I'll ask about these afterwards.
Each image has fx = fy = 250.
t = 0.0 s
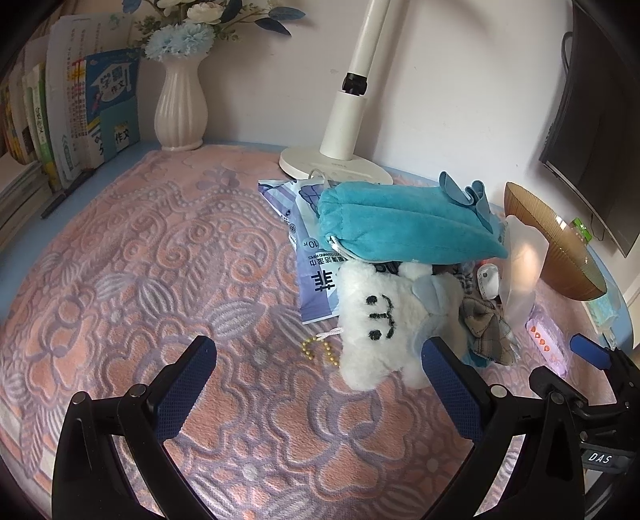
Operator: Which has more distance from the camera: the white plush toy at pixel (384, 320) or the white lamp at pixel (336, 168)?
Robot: That would be the white lamp.
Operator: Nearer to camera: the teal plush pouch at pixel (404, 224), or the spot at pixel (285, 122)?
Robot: The teal plush pouch at pixel (404, 224), it seems.
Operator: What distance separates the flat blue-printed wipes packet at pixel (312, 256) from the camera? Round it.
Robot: 0.15 meters, roughly.
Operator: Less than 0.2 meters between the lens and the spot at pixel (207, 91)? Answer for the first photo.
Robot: no
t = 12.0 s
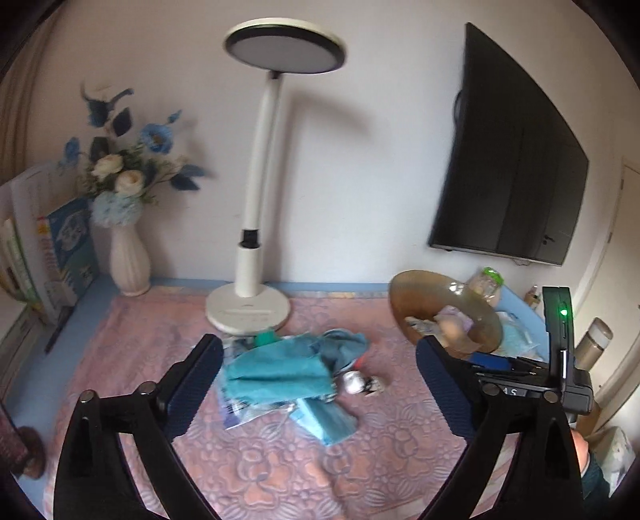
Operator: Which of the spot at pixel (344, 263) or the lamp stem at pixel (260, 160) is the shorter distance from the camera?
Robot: The lamp stem at pixel (260, 160) is nearer.
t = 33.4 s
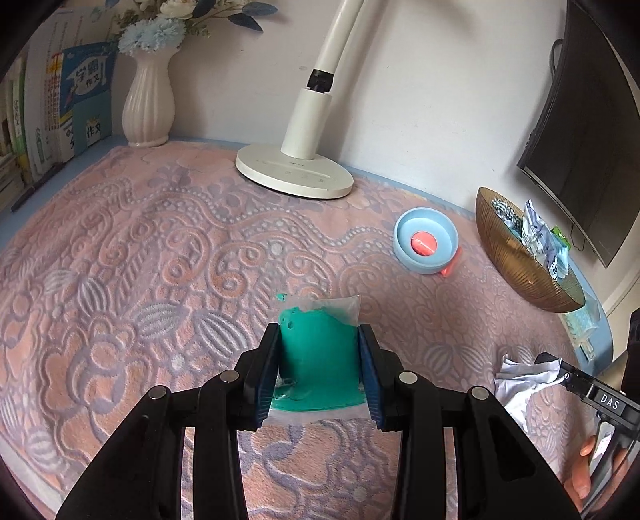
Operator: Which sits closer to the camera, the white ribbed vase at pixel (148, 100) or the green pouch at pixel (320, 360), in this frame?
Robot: Closer: the green pouch
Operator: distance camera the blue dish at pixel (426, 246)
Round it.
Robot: It's roughly 0.24 meters from the lens.
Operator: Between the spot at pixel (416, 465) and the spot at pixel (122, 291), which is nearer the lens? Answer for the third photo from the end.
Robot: That's the spot at pixel (416, 465).
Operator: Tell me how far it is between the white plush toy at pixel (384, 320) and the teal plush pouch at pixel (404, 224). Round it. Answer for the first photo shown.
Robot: approx 0.06 meters
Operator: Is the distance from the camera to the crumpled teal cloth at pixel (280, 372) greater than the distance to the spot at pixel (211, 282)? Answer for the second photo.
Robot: no
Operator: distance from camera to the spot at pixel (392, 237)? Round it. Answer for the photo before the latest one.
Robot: The camera is 0.57 meters from the spot at pixel (392, 237).
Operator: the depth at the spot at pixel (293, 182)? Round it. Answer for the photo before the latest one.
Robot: 0.46 meters from the camera.
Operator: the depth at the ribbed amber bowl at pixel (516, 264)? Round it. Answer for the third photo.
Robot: Its depth is about 0.23 meters.
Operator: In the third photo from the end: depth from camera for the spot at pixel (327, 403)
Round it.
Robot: Somewhere near 0.12 meters.
